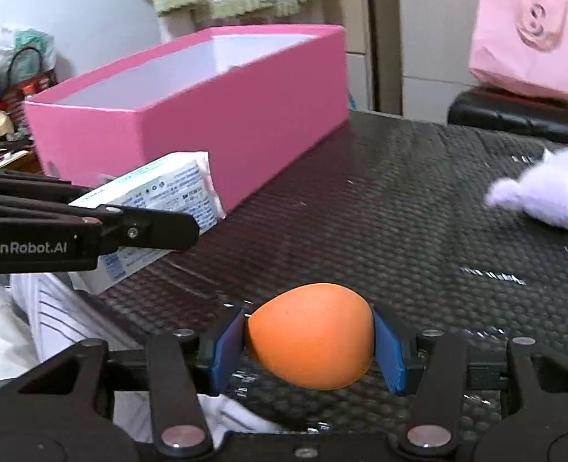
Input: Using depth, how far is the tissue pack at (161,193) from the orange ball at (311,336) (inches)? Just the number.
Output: 4.2
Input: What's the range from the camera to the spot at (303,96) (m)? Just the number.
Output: 0.379
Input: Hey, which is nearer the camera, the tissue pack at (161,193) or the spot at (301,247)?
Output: tissue pack at (161,193)
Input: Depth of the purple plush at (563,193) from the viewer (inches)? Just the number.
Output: 9.5
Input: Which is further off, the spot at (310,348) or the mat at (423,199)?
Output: mat at (423,199)
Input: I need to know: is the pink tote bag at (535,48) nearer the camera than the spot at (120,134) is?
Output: no
